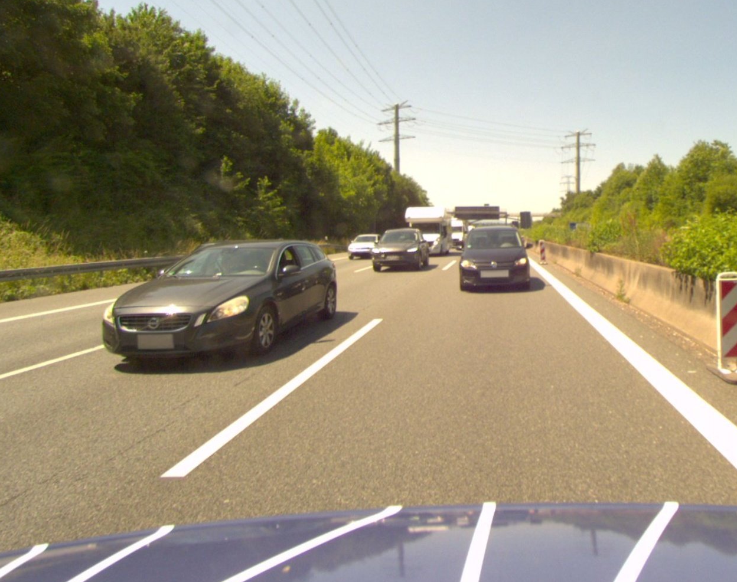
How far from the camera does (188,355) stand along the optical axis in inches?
281

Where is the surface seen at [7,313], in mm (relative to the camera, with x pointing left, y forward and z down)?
(7926, 14737, 387)

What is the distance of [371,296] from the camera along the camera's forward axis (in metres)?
14.2

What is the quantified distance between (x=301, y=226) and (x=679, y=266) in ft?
134

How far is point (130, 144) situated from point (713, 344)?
35.1 m

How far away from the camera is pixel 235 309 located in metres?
6.96

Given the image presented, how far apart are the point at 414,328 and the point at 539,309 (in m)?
3.00

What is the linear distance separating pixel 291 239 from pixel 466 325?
35666 mm

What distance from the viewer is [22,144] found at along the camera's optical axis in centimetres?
3019

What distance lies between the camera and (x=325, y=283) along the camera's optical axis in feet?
31.9

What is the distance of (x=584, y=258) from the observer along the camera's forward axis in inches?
605

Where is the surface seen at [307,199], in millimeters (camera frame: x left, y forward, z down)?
(4834, 50524, -8382)

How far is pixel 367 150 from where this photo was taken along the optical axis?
2817 inches

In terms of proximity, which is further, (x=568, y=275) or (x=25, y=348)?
(x=568, y=275)

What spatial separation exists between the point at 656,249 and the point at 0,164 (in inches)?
1039

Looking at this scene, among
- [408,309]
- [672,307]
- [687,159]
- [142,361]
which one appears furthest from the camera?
[687,159]

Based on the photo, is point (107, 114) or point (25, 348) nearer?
point (25, 348)

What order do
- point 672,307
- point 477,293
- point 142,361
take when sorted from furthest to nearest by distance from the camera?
point 477,293 > point 672,307 > point 142,361

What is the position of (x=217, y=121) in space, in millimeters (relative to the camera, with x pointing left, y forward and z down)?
(10866, 43583, -13017)

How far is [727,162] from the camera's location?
190 ft

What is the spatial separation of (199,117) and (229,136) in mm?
2355

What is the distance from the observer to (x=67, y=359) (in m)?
8.77

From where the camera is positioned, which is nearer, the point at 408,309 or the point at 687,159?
the point at 408,309
